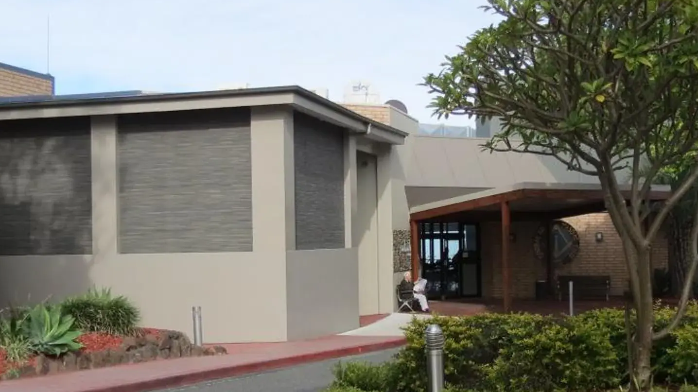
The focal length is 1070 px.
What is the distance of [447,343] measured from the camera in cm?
964

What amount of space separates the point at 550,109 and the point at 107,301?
10.3m

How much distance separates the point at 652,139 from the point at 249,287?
10555 millimetres

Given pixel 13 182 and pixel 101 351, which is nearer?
pixel 101 351

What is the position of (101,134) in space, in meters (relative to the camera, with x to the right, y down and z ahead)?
(-4.53, -1.12, 19.82)

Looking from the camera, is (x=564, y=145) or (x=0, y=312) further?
(x=0, y=312)

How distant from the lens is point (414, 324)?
973 centimetres

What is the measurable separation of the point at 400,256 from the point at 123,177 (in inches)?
404

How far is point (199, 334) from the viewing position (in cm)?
1789

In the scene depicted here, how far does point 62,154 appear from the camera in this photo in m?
20.1

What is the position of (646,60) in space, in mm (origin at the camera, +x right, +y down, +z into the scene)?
(2181, -989, 7802)

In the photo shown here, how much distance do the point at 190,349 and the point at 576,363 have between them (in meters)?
8.66

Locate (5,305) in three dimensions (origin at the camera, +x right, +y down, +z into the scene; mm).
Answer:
(-6409, 2049, 20207)

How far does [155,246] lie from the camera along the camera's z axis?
1970cm

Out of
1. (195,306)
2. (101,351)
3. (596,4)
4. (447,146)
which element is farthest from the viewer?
(447,146)

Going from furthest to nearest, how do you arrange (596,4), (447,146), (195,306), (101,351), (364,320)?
(447,146) > (364,320) > (195,306) > (101,351) > (596,4)

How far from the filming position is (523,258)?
32.6 meters

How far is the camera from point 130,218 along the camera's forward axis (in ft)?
65.1

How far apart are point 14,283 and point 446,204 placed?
35.6 ft

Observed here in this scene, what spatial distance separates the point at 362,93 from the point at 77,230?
13.4 meters

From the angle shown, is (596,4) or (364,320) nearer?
(596,4)

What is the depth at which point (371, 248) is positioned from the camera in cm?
2594

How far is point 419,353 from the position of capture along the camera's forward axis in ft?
31.8
